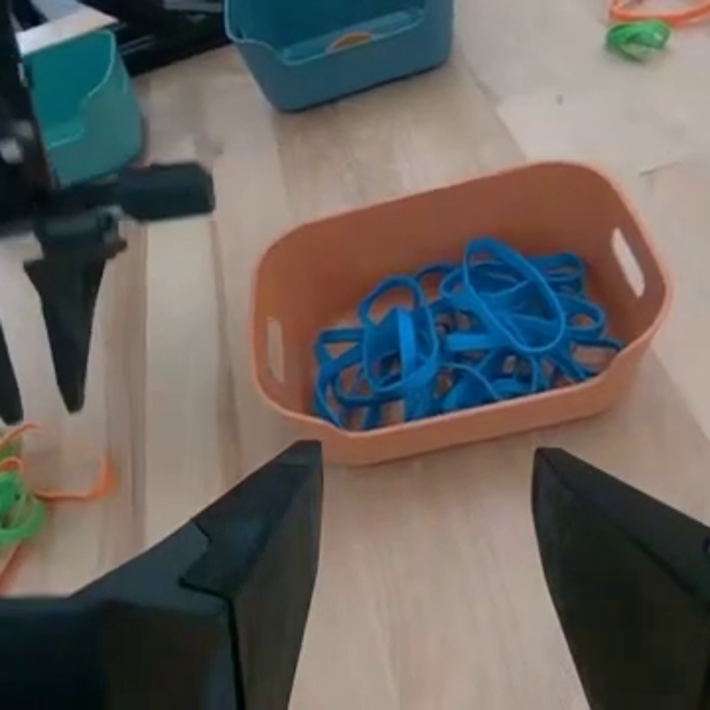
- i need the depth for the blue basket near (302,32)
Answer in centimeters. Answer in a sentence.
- From where the picture was taken, the blue basket near (302,32) is about 49.2 centimeters away.
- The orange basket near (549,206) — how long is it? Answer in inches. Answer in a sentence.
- The maximum extent of the orange basket near (549,206) is roughly 6.1 inches.
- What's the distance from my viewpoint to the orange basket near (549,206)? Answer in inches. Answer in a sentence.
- Along the camera's viewing axis, the orange basket near (549,206) is 11.1 inches out.
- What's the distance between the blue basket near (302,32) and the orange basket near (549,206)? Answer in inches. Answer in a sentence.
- The 3D distance between the blue basket near (302,32) and the orange basket near (549,206) comes to 12.2 inches.
